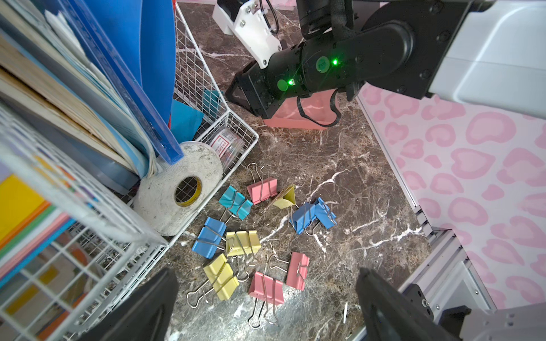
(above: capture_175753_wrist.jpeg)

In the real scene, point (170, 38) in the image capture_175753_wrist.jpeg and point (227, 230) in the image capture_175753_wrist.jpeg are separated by 249 mm, point to point.
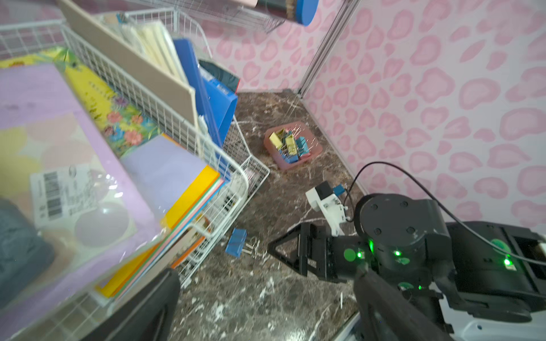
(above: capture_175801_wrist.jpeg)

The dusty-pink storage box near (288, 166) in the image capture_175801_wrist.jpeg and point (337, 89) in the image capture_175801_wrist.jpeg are 437 mm apart.
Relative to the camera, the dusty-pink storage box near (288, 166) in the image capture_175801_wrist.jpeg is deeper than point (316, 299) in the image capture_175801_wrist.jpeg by 142 mm.
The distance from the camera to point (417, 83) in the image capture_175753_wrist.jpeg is 142 mm.
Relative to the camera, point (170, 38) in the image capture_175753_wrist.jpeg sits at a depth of 182 mm.
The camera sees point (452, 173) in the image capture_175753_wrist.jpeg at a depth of 486 mm.
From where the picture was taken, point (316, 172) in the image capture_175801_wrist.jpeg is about 632 mm away.
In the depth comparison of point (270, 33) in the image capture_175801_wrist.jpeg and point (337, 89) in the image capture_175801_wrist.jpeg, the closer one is point (270, 33) in the image capture_175801_wrist.jpeg.
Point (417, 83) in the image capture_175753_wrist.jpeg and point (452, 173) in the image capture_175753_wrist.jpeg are 504 mm apart.
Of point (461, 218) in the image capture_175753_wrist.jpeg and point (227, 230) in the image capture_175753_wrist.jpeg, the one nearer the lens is point (227, 230) in the image capture_175753_wrist.jpeg.
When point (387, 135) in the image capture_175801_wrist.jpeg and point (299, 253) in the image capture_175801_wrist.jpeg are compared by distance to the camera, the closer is point (299, 253) in the image capture_175801_wrist.jpeg.
